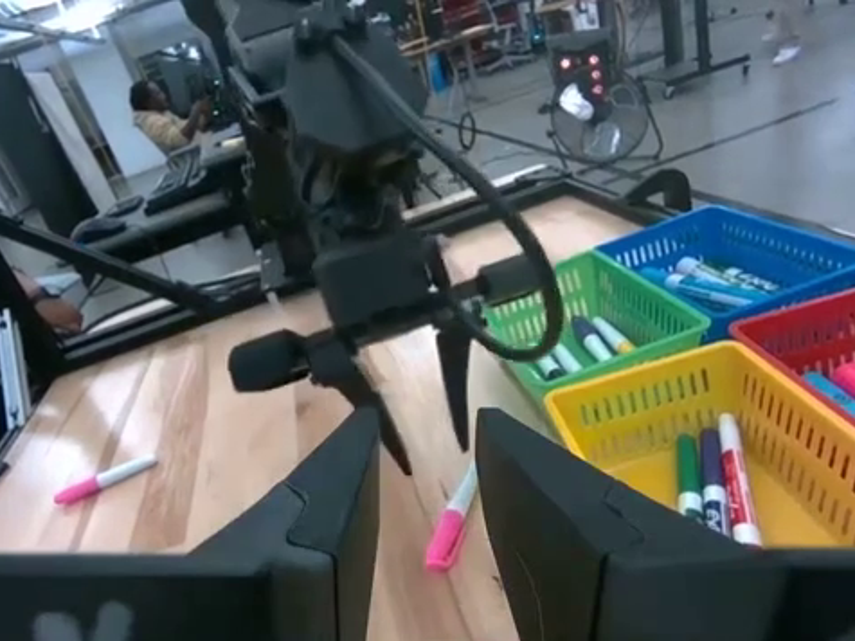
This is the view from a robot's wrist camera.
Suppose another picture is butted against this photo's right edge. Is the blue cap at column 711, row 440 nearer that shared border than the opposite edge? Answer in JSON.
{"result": "yes"}
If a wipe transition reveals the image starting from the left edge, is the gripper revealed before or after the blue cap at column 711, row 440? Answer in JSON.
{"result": "before"}
